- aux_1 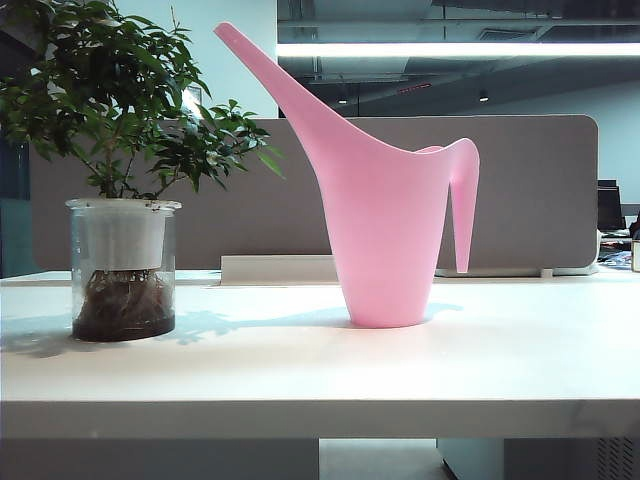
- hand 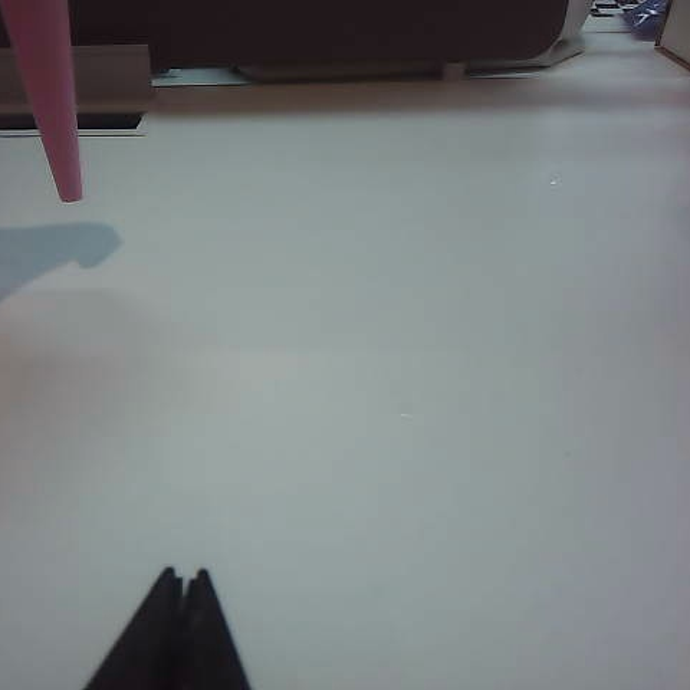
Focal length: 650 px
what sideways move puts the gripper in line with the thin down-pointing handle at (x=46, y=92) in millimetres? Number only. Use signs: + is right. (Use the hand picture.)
-92

